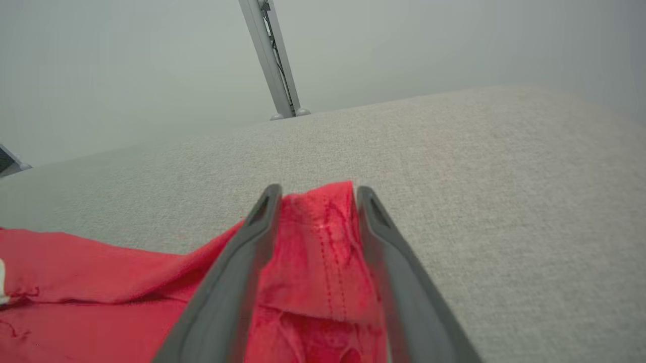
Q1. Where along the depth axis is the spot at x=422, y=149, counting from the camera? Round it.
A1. 23 centimetres

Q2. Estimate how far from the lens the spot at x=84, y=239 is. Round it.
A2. 20 centimetres

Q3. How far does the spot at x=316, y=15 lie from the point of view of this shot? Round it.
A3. 50 centimetres

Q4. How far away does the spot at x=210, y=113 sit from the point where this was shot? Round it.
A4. 66 centimetres

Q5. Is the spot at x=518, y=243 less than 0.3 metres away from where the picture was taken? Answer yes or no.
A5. yes

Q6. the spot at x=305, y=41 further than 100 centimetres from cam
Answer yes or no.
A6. no

